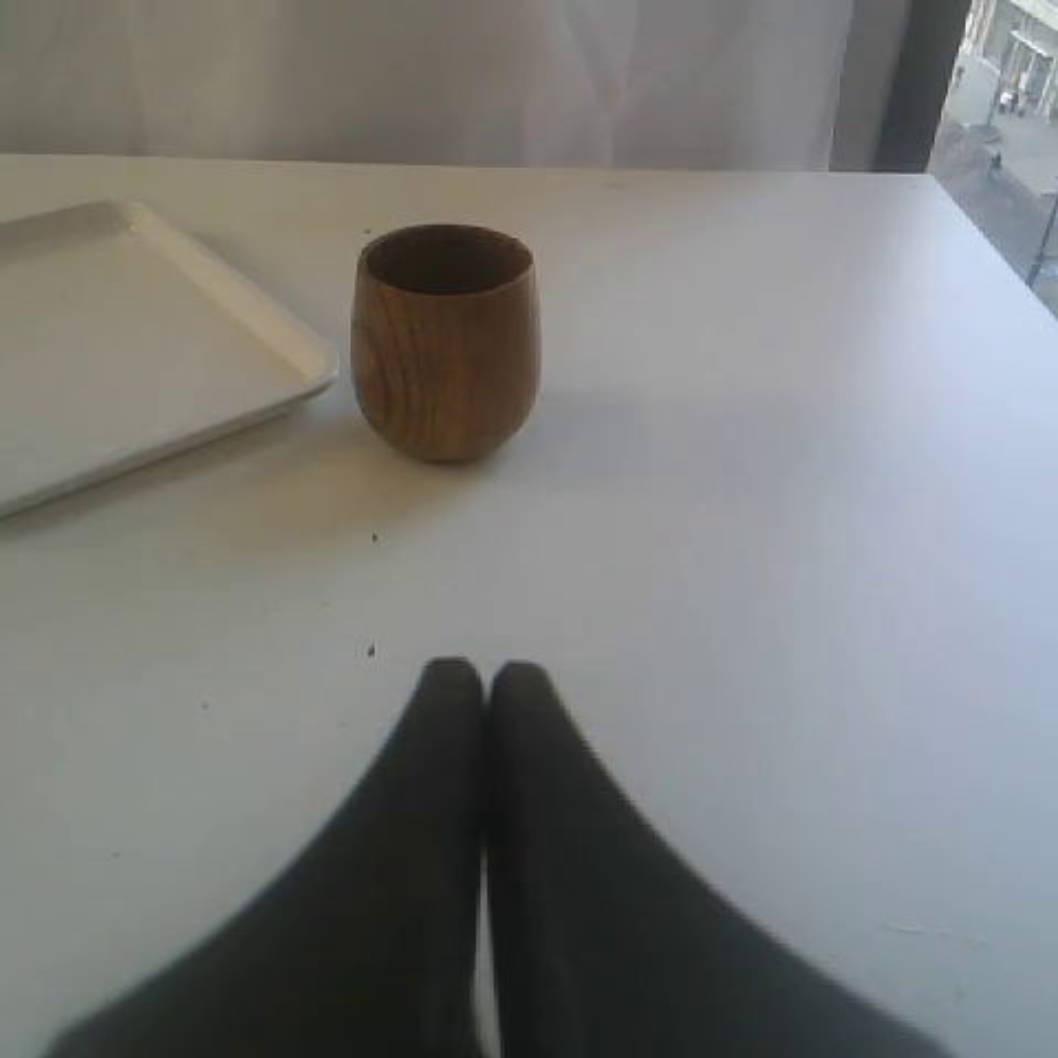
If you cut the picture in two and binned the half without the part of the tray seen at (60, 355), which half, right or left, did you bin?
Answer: Right
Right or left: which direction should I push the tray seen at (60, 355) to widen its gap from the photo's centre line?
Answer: Left
